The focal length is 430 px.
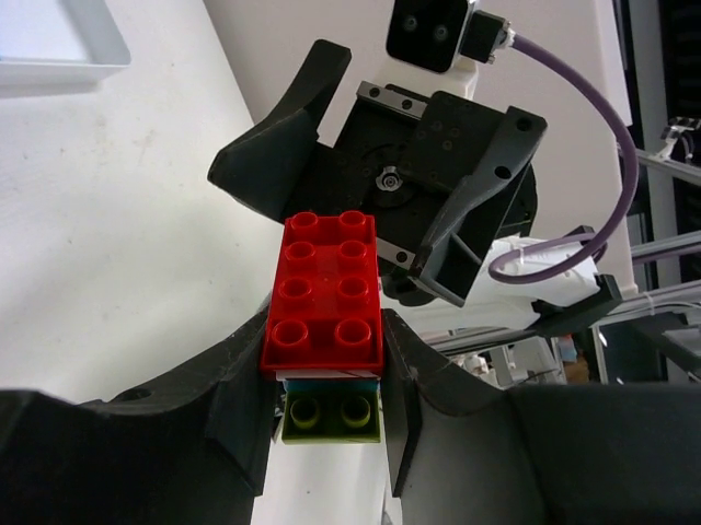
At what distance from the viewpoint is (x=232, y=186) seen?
7.11 inches

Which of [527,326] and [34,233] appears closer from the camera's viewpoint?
[34,233]

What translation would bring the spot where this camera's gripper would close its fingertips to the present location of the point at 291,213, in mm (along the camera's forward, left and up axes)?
(88, 28, 47)

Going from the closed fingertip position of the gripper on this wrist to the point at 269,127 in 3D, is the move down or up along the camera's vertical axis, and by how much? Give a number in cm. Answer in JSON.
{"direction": "up", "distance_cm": 7.8}

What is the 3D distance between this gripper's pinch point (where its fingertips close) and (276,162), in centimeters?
9.4

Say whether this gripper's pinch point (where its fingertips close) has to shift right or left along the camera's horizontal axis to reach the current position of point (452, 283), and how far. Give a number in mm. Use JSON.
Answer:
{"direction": "right", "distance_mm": 55}

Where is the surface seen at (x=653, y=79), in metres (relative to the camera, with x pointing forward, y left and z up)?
(3.476, -2.467, 1.556)

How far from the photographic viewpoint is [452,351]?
30.87 inches

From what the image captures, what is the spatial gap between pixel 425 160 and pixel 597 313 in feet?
1.12

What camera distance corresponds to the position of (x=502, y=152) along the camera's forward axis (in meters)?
0.20

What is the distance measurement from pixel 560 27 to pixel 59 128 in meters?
0.69

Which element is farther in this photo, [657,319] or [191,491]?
[657,319]

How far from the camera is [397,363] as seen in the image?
3.72 inches

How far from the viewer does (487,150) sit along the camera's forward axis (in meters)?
0.20

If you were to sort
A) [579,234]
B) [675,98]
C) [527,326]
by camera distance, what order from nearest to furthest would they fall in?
1. [579,234]
2. [527,326]
3. [675,98]

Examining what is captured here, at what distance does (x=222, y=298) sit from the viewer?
0.48m

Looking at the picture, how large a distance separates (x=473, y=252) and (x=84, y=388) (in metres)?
0.27

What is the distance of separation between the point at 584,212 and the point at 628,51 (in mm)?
3631

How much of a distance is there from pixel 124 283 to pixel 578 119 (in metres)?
0.71

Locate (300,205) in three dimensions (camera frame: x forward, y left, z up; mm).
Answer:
(237, 29, 35)

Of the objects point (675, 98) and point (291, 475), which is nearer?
point (291, 475)

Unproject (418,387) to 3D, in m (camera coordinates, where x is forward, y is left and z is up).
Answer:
(0.078, -0.012, -0.022)

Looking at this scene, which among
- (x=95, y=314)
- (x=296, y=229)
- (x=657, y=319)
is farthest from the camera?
(x=657, y=319)

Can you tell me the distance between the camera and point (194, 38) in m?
0.58

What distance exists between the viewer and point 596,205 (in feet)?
2.46

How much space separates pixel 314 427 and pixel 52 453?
94 millimetres

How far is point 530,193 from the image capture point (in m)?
0.29
